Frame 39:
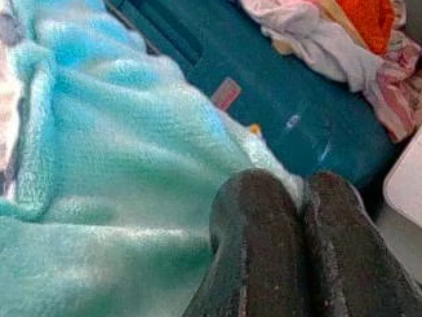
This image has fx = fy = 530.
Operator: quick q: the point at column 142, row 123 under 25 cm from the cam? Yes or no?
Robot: yes
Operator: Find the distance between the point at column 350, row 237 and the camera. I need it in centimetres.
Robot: 7.2 cm
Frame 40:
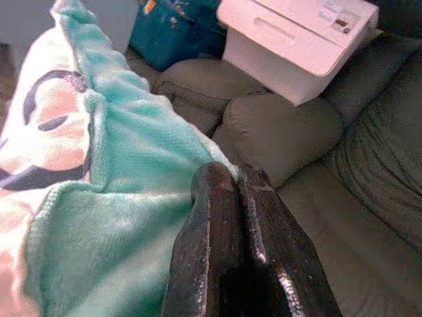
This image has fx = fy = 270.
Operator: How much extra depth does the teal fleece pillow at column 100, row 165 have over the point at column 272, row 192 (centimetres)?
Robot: 2.1 cm
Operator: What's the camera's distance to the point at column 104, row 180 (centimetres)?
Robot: 9.5 cm
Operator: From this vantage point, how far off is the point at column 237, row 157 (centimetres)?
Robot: 69.4 cm
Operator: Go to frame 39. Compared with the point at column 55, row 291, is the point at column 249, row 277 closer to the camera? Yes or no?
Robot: yes
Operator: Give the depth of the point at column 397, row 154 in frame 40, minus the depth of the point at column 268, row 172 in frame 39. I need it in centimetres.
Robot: 78.7 cm
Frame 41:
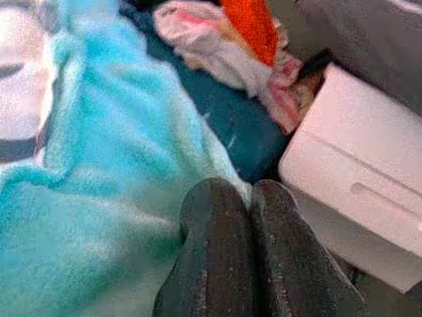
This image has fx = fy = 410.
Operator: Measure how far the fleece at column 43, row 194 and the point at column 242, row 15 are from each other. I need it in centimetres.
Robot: 73.3 cm
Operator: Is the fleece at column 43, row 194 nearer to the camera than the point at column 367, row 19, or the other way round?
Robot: the fleece at column 43, row 194
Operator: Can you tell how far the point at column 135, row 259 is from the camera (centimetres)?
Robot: 9.6 cm
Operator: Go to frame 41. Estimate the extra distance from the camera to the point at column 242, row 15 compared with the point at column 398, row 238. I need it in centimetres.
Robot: 11.3 cm
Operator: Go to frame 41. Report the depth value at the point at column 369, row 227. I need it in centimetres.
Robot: 65.7 cm
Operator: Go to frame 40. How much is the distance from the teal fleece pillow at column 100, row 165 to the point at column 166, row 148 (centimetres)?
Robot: 2.9 cm
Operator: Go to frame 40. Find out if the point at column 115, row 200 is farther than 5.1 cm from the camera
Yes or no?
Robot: yes
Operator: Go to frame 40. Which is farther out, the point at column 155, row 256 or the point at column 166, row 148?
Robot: the point at column 166, row 148
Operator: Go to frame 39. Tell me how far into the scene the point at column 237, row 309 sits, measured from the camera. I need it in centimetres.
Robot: 6.2 cm
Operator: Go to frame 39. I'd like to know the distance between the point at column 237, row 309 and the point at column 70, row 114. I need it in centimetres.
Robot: 7.4 cm
